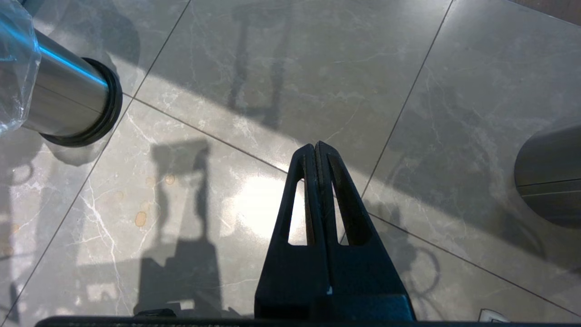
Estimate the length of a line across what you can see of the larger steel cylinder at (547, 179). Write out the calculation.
True size ~ 18.2 cm
Endpoints: (547, 131), (547, 220)
Size in the image = 220 - 131 = 89 px
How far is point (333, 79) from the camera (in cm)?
67.2
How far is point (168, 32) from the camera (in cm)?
71.7
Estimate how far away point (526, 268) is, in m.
0.588
